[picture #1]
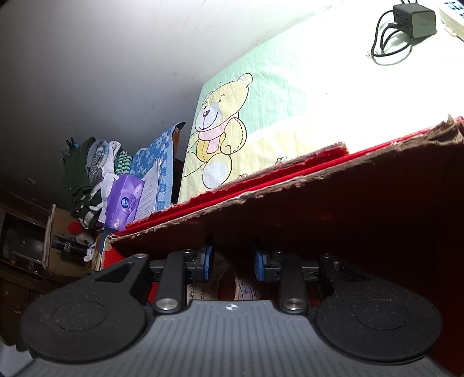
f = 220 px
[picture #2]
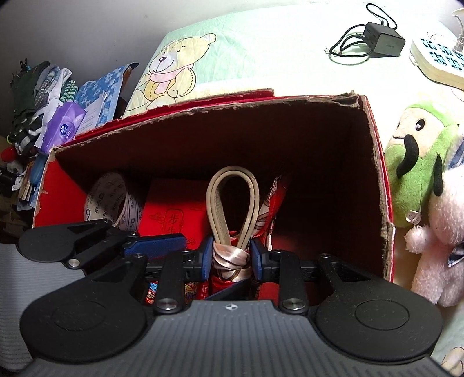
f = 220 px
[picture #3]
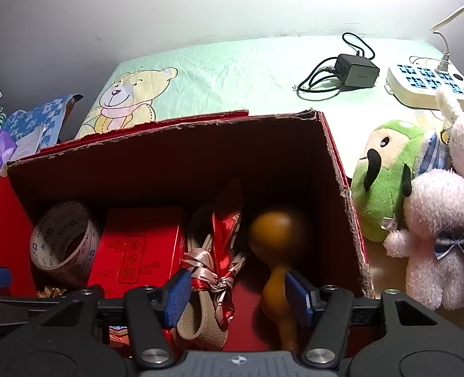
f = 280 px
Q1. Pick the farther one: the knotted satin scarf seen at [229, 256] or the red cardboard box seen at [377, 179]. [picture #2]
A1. the knotted satin scarf

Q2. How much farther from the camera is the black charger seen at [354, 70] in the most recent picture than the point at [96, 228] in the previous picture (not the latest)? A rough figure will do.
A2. 24 cm

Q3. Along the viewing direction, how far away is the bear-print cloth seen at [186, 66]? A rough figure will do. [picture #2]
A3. 36 cm

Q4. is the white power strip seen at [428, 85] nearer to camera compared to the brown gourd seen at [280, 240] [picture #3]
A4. no

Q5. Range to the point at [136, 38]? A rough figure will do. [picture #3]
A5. 55 cm

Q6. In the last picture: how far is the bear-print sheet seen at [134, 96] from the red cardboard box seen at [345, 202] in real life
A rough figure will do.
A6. 45 cm

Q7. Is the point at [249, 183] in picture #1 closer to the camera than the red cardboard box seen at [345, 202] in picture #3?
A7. yes

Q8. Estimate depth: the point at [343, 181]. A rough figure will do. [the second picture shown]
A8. 15 cm

